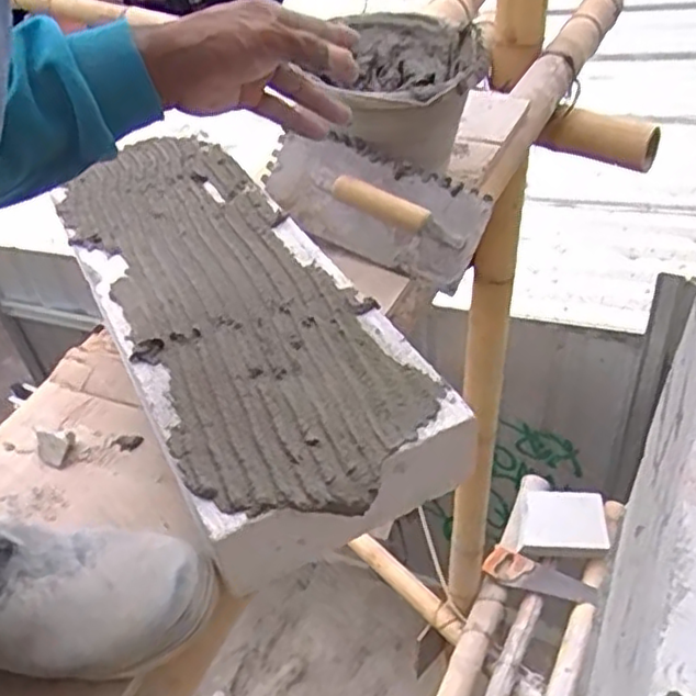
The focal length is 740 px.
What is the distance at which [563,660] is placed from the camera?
6.946ft

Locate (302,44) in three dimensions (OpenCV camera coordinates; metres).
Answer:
(-0.029, -0.195, 0.473)

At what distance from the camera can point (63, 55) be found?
43.1cm

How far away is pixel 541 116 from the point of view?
44.03 inches

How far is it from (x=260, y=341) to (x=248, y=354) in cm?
1.5

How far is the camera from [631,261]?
2518 millimetres

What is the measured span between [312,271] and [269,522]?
0.26 metres

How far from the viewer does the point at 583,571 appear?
224.0 cm

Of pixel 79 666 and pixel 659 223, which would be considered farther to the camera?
pixel 659 223

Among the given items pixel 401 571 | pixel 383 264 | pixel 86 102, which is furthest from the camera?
pixel 401 571

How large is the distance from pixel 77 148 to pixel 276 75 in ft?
0.53

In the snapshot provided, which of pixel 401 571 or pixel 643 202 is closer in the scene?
pixel 401 571

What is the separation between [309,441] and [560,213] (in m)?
2.49

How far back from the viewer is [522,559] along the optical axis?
2.27 m

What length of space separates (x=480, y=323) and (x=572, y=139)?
63.6 centimetres

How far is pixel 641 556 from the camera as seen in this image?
111.0 cm

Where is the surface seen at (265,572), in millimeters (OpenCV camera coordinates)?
(-56, 152, 500)

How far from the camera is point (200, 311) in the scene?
2.027 ft

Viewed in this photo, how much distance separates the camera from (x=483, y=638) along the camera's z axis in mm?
2157

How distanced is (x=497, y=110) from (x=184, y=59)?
68.6 centimetres

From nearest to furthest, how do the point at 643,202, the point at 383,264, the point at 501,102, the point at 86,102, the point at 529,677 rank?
the point at 86,102 → the point at 383,264 → the point at 501,102 → the point at 529,677 → the point at 643,202

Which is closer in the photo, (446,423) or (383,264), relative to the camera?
(446,423)

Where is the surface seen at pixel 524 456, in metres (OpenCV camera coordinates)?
(0.676, 0.415, 2.831)
